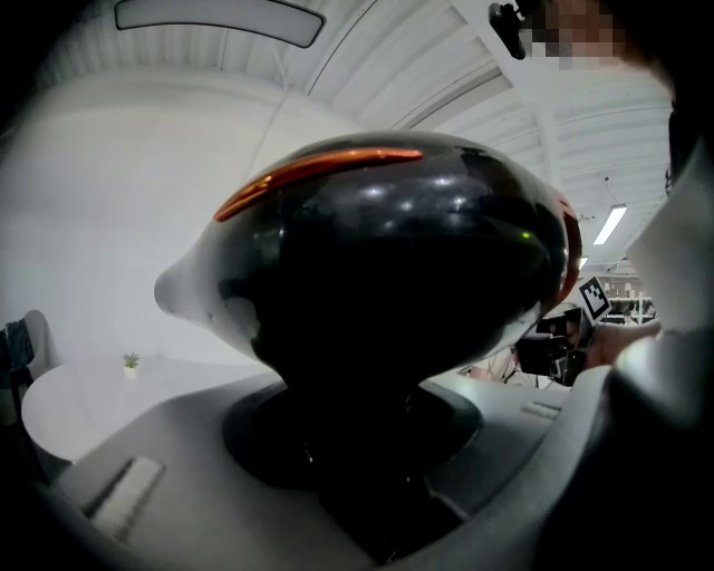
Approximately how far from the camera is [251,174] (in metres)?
0.679

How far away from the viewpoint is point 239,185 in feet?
2.129

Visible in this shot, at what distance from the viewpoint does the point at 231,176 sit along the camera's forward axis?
0.622 metres

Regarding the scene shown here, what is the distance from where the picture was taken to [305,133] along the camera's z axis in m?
0.838

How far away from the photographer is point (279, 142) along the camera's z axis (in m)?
0.750

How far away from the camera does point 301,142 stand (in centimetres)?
82.9

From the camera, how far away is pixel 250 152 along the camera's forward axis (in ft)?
2.175
